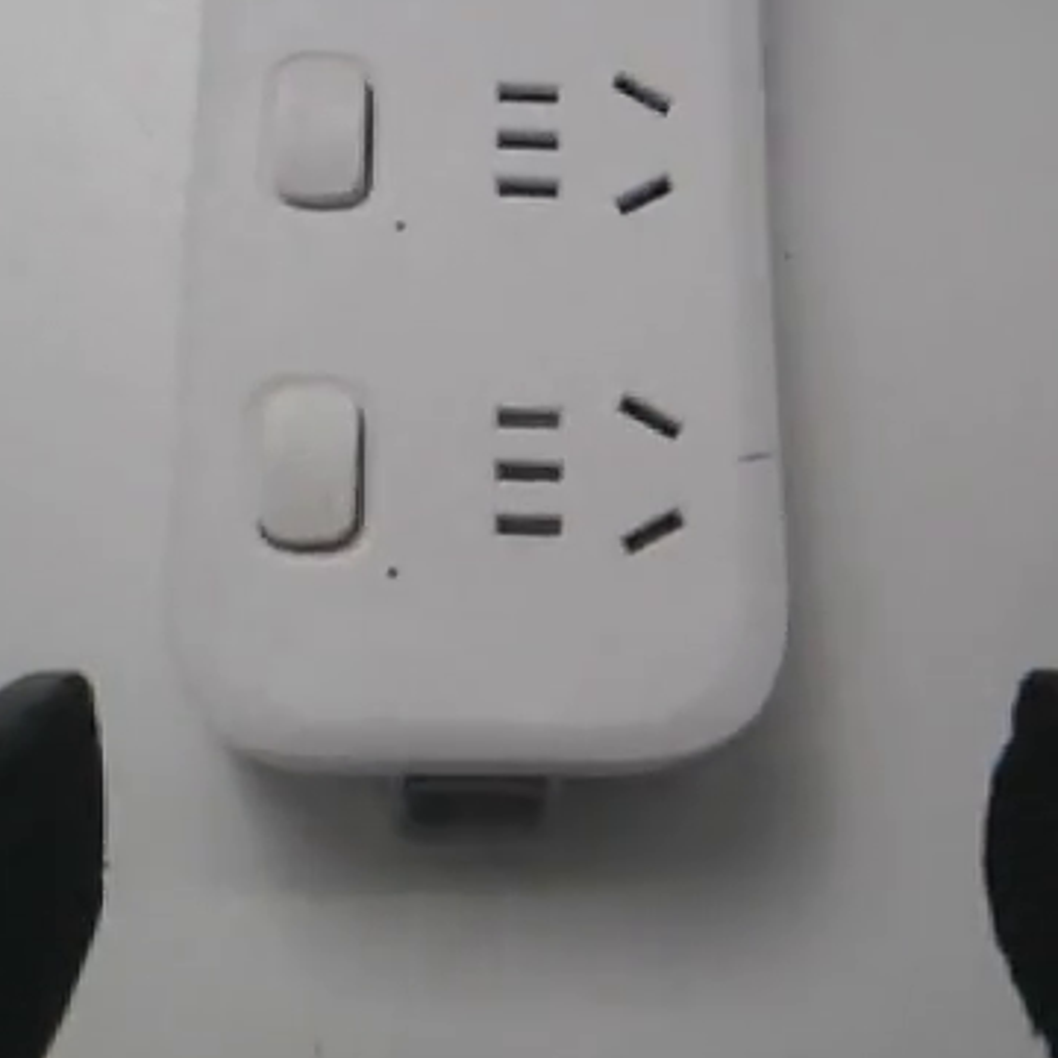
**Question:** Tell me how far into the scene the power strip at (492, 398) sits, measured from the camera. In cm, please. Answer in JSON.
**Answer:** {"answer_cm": 17.2}

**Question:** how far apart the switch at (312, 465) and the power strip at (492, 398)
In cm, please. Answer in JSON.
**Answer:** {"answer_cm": 2.3}

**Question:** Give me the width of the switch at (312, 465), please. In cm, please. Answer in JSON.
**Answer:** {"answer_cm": 1.2}

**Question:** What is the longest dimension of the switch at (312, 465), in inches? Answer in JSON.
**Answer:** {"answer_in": 0.8}

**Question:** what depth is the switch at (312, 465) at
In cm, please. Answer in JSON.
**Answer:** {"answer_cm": 16.8}

